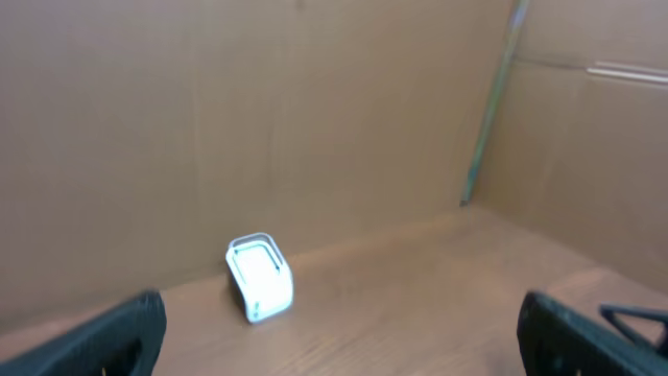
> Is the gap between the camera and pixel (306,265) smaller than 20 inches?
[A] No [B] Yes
[A]
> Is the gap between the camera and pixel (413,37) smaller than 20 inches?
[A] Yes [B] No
[B]
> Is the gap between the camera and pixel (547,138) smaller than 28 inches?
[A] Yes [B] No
[B]
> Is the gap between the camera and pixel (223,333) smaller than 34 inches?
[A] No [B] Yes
[B]
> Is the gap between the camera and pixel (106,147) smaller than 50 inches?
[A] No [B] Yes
[B]
